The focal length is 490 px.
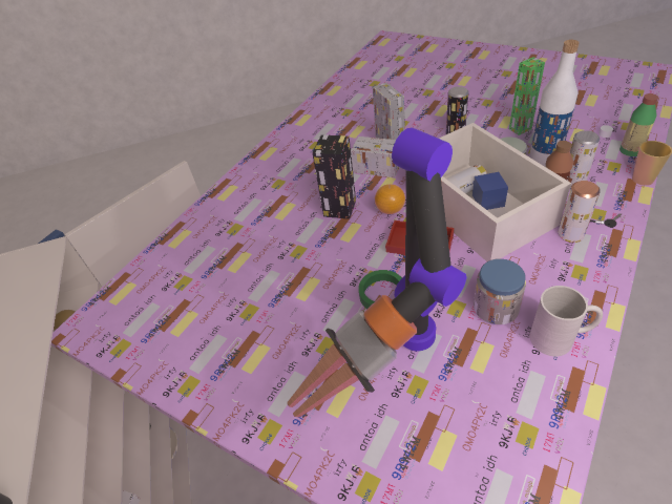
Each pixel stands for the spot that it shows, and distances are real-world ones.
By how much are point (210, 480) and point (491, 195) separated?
132.0cm

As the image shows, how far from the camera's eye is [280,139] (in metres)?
1.471

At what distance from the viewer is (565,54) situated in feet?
3.477

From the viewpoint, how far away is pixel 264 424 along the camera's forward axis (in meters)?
0.853

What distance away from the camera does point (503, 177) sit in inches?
46.39

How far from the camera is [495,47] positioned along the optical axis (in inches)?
67.56

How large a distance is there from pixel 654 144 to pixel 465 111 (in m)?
0.446

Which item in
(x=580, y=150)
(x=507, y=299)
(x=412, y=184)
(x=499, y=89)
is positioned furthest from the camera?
(x=499, y=89)

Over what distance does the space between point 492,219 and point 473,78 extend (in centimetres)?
81.1

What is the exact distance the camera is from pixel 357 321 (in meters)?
0.710

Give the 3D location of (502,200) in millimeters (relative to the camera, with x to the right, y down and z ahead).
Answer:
(387, -121, 1139)

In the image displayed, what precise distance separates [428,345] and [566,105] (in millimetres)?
651

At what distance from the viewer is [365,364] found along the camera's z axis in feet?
2.238

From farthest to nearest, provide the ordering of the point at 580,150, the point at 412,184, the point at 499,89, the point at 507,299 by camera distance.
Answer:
the point at 499,89 → the point at 580,150 → the point at 507,299 → the point at 412,184

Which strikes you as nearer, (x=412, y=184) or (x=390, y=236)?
(x=412, y=184)

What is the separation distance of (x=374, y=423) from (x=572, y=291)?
0.409m

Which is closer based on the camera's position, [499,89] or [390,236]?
[390,236]

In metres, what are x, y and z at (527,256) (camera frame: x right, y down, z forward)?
(0.409, 0.010, 1.046)

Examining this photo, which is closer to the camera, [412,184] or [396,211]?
[412,184]

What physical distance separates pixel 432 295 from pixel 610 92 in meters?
1.148

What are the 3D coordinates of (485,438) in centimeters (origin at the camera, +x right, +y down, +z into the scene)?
(24.2, 30.2, 79.4)

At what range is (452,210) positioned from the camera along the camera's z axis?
3.552 ft

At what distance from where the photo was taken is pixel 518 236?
103.3 cm
